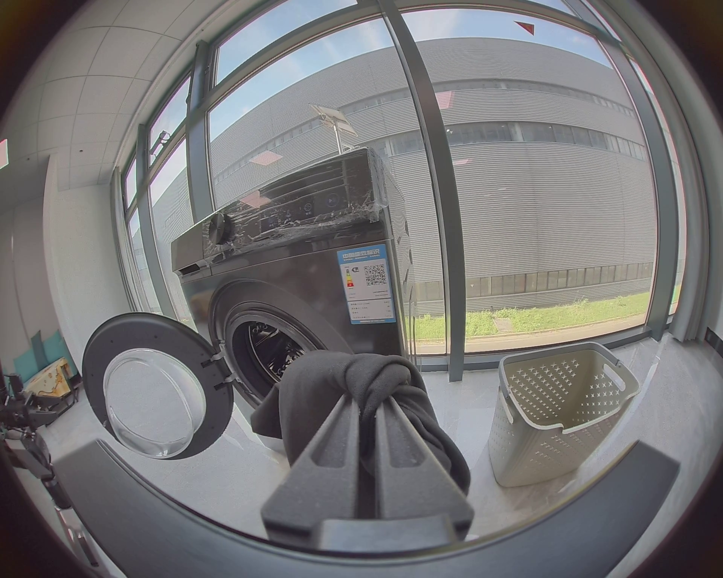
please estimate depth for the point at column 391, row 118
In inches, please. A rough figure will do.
27 inches
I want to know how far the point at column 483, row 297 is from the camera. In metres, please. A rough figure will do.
0.79 metres
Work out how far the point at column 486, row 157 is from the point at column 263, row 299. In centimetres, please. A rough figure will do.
90 centimetres
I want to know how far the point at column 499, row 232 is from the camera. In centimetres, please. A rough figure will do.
68 centimetres
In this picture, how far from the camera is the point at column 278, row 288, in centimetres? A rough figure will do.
32 centimetres
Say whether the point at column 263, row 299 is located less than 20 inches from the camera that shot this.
yes
